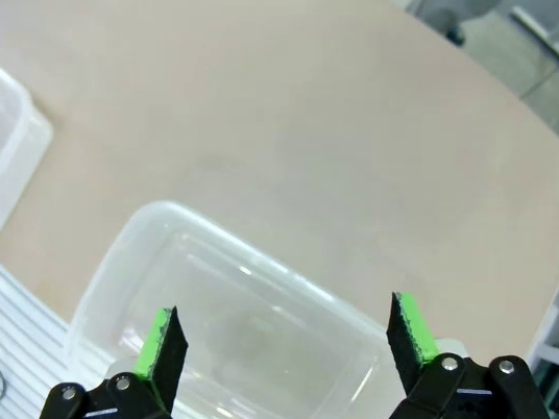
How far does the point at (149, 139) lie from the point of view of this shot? roughly 42.8 cm
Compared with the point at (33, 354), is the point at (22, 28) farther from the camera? no
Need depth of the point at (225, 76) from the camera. roughly 44.0 cm
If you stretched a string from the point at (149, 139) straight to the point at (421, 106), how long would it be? roughly 34.1 cm
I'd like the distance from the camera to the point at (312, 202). roughly 43.3 cm
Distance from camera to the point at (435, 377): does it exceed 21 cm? no
